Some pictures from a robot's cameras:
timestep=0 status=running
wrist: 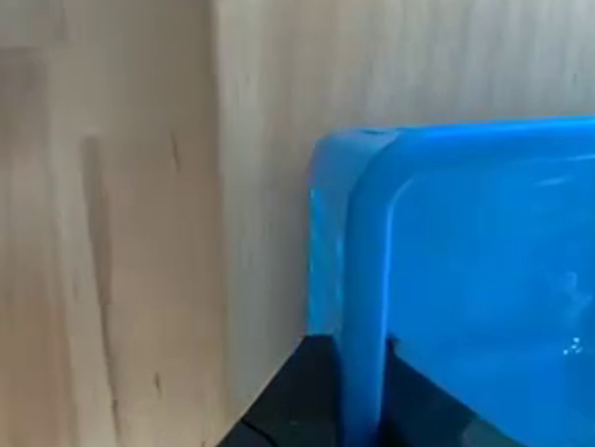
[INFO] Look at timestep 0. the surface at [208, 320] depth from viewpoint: 19.0 centimetres
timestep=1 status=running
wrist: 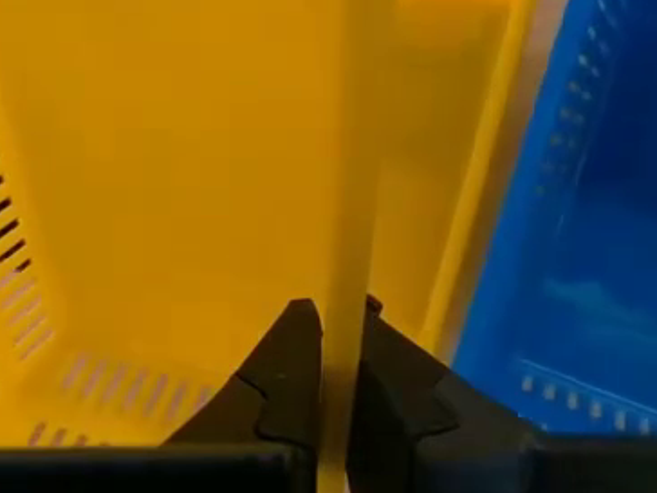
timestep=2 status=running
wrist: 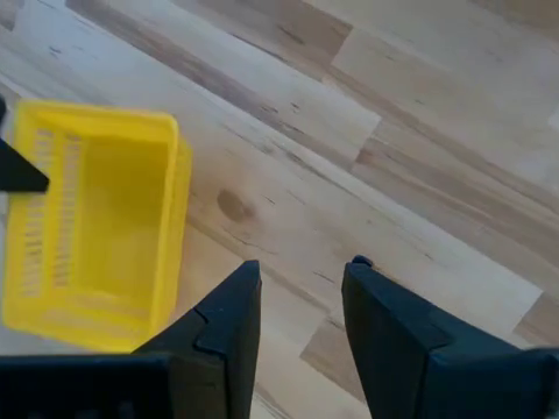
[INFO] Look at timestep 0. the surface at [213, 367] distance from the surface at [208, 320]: 1.6 centimetres
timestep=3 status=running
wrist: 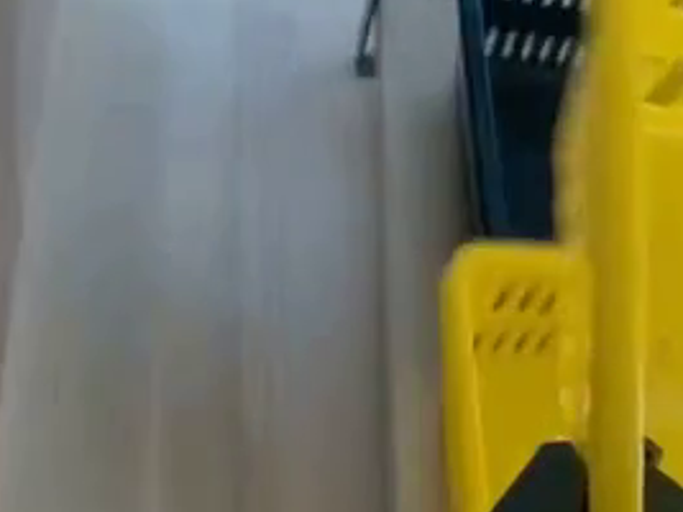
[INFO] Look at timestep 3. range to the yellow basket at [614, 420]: 7.9 centimetres
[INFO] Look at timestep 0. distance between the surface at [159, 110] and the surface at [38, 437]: 10.1 centimetres
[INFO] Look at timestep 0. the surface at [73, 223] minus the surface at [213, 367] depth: -2.6 centimetres
